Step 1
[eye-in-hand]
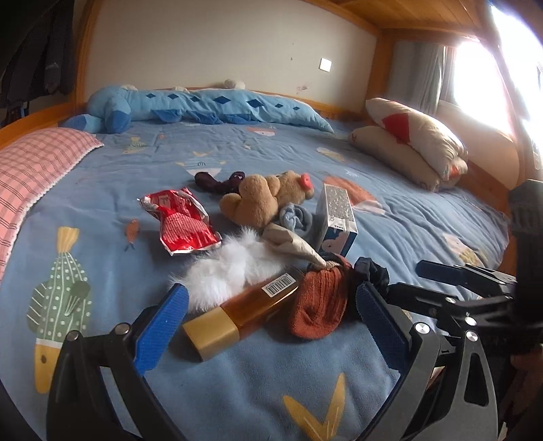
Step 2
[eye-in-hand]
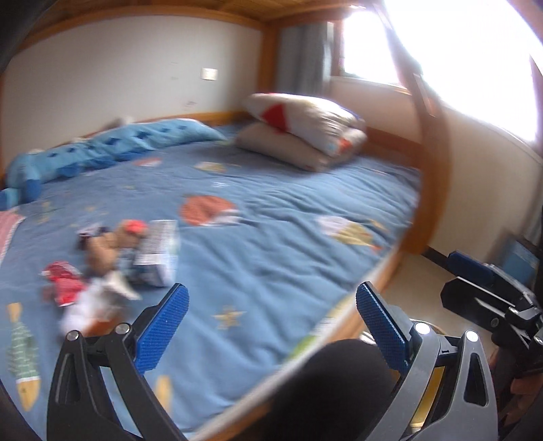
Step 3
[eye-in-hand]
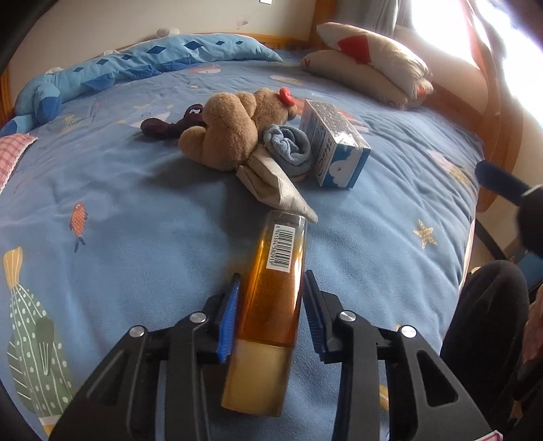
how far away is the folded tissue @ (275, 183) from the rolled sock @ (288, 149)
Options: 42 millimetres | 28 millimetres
42 millimetres
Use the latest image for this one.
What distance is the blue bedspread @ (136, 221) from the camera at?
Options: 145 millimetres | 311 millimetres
145 millimetres
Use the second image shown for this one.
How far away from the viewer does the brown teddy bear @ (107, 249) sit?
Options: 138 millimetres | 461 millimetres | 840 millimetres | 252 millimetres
252 millimetres
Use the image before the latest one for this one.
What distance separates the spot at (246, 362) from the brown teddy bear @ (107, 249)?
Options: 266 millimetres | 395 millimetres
266 millimetres
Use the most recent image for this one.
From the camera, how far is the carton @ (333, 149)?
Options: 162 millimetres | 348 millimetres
162 millimetres
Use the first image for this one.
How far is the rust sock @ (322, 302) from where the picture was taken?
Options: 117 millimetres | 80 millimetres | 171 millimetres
171 millimetres
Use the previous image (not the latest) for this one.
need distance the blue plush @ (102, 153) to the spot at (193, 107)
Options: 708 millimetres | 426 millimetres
708 millimetres
